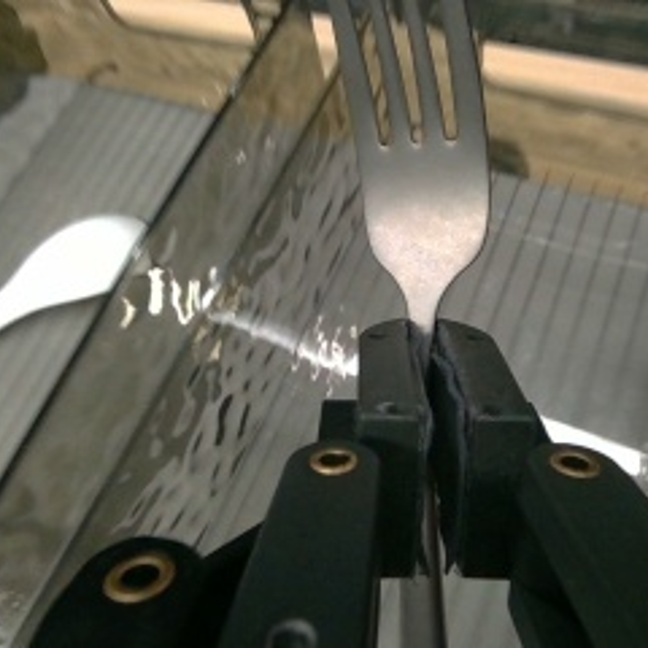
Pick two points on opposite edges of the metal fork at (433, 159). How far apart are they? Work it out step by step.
Real size ≈ 2.8 cm
Edge pixels: (360, 172), (485, 151)
Size in the image = √((485 - 360)² + (172 - 151)²) = 127 px
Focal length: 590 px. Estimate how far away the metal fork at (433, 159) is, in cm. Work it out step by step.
Depth = focal length · real size / size in the image = 590 · 2.8 / 127 = 13.0 cm
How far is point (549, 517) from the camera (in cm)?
6.5
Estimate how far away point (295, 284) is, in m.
0.225
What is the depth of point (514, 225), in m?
0.245
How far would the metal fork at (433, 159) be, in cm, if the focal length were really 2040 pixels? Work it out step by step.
Depth = focal length · real size / size in the image = 2040 · 2.8 / 127 = 45.0 cm
